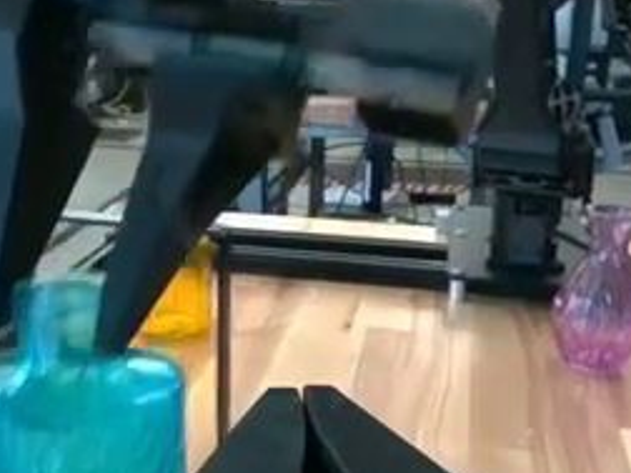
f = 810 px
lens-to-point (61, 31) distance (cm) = 21.3
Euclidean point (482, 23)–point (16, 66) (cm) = 11.0
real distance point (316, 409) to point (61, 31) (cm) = 15.5
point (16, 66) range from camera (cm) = 19.6
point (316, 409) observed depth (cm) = 9.6
